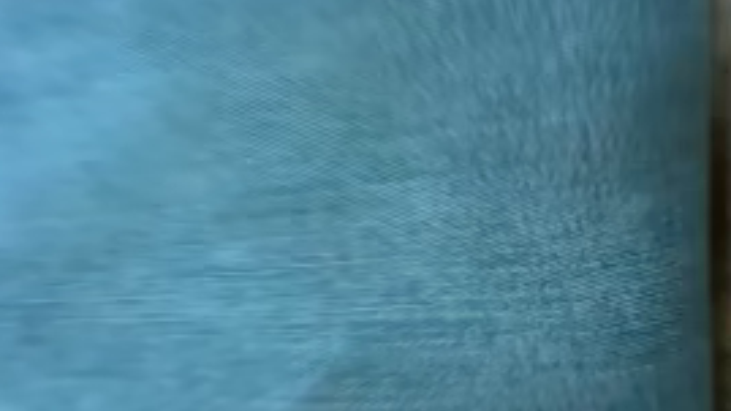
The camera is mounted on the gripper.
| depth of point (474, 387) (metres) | 0.161 |
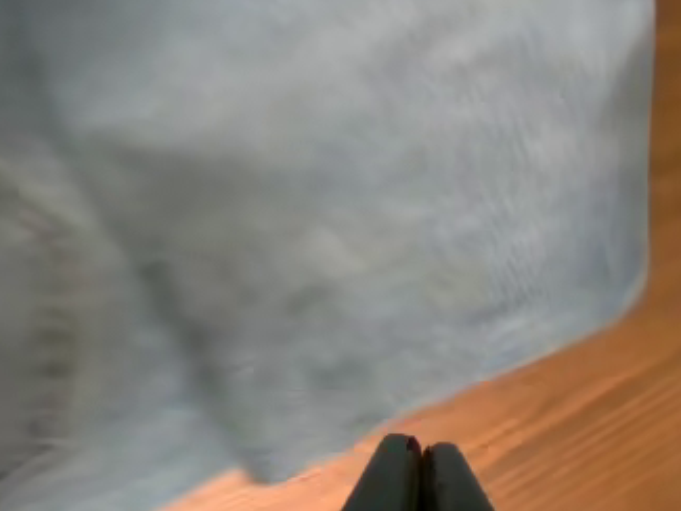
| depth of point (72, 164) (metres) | 0.205 |
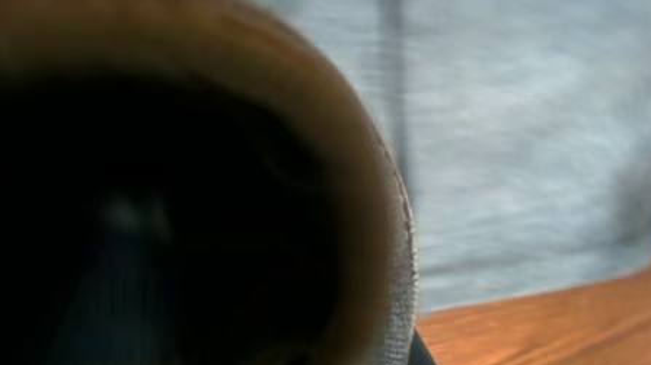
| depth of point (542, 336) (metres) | 0.330 |
